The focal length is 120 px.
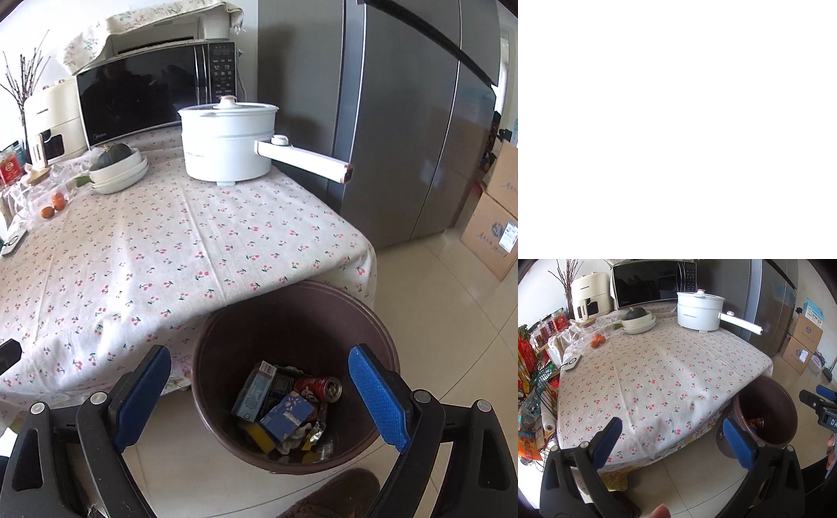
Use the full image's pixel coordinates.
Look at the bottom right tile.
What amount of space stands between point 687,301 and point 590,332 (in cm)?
45.5

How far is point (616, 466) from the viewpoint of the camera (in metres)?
0.212

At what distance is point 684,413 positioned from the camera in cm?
24.5

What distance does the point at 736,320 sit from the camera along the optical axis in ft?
1.403

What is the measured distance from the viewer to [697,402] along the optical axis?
10.12 inches

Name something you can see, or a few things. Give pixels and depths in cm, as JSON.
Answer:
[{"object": "can", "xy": [758, 422], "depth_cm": 40.0}]

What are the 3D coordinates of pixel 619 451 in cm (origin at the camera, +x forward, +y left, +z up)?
(19.2, 10.0, -12.9)

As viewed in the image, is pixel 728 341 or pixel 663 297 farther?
pixel 663 297

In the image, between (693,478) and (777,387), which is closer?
(777,387)

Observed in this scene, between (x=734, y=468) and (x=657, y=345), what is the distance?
0.603 metres

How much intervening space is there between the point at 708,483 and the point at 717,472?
0.064 metres

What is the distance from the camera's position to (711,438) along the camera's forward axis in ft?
1.630

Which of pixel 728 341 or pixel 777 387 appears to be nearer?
pixel 777 387

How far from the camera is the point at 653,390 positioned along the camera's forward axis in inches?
11.51

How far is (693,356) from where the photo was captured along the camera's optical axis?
0.373 metres

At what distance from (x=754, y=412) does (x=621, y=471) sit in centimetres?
57.1

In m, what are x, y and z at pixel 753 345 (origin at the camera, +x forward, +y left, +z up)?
(0.613, -0.505, 0.241)

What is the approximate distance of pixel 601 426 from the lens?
222mm
